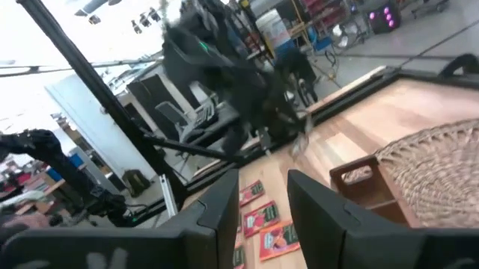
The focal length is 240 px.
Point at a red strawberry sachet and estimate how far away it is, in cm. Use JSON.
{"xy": [262, 217], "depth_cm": 47.4}
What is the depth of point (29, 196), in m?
2.95
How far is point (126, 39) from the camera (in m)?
3.84
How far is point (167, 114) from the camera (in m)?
3.18
